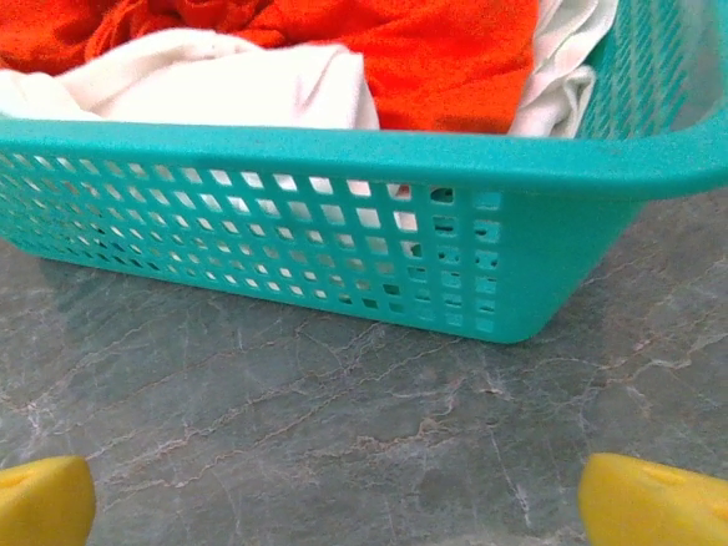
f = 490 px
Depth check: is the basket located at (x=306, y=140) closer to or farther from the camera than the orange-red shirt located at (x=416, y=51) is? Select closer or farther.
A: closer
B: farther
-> A: closer
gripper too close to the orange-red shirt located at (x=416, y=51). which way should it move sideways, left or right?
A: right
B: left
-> B: left
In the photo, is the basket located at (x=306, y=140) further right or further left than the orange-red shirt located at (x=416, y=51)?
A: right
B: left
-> B: left
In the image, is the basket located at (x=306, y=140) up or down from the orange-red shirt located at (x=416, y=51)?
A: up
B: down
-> B: down
